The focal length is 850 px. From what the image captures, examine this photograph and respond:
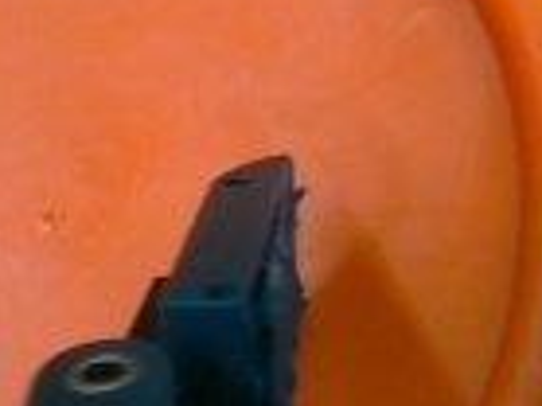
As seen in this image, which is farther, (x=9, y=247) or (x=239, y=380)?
(x=9, y=247)

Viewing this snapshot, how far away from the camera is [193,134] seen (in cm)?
11.3

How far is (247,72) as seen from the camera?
11.6 cm

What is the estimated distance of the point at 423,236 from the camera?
96 millimetres

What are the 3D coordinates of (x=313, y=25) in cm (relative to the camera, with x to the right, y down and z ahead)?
(0.6, -2.5, 11.7)

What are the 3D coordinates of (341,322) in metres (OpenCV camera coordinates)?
(0.008, 0.013, 0.095)

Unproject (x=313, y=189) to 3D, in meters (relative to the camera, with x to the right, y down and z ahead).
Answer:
(0.005, -0.002, 0.103)

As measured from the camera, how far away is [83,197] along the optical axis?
0.111m

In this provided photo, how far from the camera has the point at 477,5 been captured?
107mm

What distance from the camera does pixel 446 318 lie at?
0.092 metres

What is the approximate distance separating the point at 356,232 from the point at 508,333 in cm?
2.2

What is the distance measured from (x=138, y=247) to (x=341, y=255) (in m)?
0.025

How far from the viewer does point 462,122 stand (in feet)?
0.330

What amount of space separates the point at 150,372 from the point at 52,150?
58 mm

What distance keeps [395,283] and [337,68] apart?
32mm

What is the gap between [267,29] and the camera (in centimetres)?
11.9

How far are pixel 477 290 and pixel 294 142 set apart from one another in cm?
3.0

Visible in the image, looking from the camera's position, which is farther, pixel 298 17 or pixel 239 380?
pixel 298 17

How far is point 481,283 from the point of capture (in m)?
0.093
